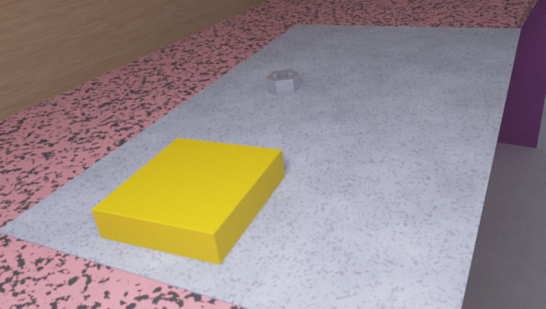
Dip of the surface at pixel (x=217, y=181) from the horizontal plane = 0°
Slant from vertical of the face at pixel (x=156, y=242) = 0°
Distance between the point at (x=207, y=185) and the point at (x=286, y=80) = 10 in
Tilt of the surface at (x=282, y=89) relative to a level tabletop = 90°
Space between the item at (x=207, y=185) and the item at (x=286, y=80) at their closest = 7 in
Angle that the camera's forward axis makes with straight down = 61°
